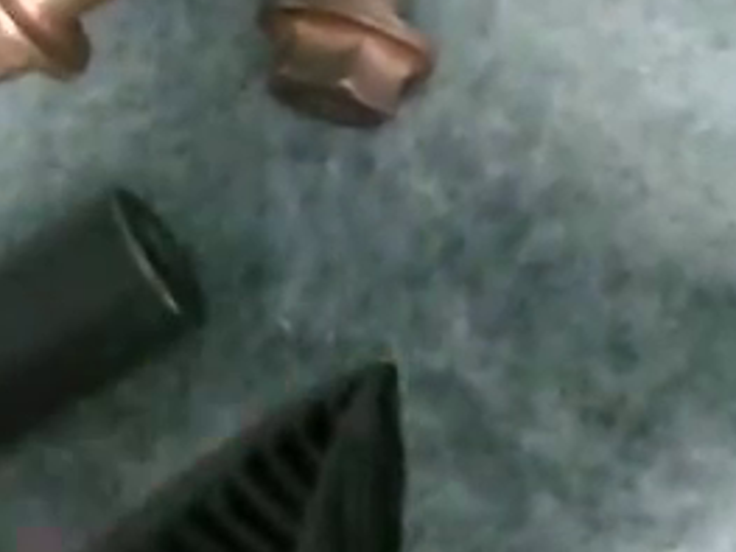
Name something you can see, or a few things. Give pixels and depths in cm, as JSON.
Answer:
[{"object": "lone black sleeve", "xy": [18, 329], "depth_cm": 13.8}]

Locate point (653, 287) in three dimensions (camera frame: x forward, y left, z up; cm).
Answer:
(13.8, -3.2, -0.1)

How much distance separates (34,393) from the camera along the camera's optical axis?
13.9 cm

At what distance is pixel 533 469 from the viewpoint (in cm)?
13.9

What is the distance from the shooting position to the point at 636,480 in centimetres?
13.7

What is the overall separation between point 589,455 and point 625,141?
3.5cm

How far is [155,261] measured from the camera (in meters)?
0.14

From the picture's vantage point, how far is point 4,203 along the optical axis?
15.2 centimetres

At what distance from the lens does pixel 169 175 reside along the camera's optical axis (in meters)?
0.15

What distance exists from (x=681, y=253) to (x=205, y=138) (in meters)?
0.06

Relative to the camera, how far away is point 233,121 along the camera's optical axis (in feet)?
0.49

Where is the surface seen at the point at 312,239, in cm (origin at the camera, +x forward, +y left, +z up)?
(14.5, 0.6, 0.4)

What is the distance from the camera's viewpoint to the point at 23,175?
15.2cm

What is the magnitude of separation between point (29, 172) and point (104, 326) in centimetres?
2.5

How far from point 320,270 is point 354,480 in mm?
35
